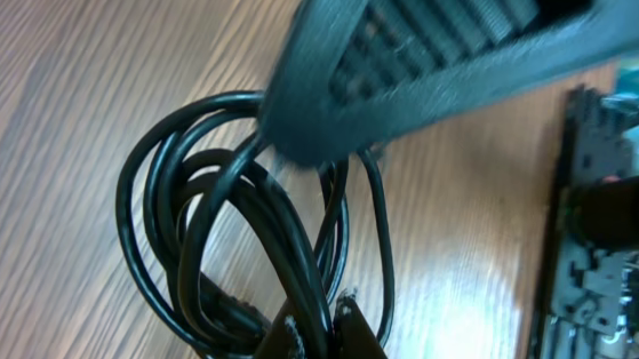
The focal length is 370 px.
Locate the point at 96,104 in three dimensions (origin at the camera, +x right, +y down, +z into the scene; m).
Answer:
(-0.186, -0.063, 0.314)

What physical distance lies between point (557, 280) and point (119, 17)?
0.459 meters

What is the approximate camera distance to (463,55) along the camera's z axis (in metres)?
0.078

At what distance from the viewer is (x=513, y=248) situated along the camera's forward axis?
1.162 feet

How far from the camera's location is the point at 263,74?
1.143 ft

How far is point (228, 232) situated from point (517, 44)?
0.272m

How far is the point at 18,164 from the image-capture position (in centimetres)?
29.3

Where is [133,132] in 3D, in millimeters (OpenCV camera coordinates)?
(-156, -40, 314)

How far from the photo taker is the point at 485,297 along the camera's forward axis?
1.107ft

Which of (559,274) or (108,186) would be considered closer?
(108,186)

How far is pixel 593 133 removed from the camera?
37.6 cm

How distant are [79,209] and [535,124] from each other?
44.1cm

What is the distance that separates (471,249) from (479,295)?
0.042m

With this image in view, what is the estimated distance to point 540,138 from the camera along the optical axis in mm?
391

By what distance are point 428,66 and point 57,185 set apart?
0.315 metres

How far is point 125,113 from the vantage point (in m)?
0.317

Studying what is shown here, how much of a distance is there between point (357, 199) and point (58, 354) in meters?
0.256

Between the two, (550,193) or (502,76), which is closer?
(502,76)

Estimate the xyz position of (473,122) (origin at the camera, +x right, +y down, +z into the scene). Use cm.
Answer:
(16.0, -5.8, 37.9)

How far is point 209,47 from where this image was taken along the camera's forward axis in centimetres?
34.5

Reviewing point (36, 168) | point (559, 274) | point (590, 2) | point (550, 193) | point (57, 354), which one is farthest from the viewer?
point (550, 193)

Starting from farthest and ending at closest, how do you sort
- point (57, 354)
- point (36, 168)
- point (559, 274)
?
point (559, 274) > point (36, 168) > point (57, 354)

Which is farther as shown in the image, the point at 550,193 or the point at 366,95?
the point at 550,193
